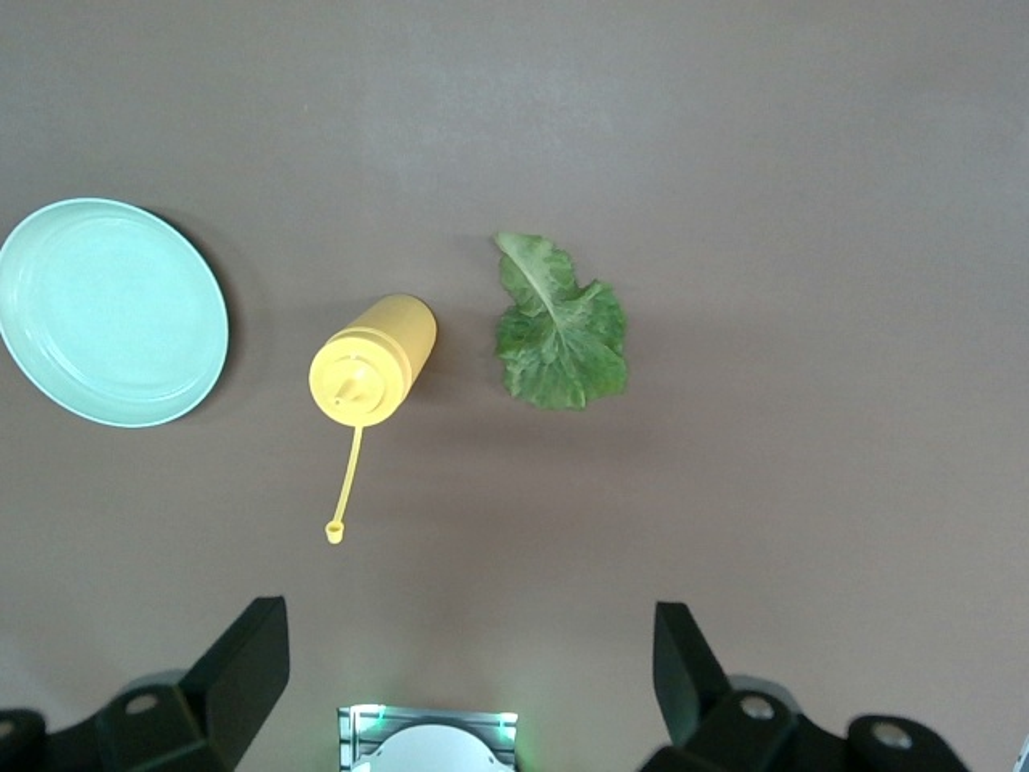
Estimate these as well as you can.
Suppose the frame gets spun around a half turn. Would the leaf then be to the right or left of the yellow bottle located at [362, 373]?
Left.
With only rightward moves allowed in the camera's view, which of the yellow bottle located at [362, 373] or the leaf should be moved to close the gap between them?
The yellow bottle.
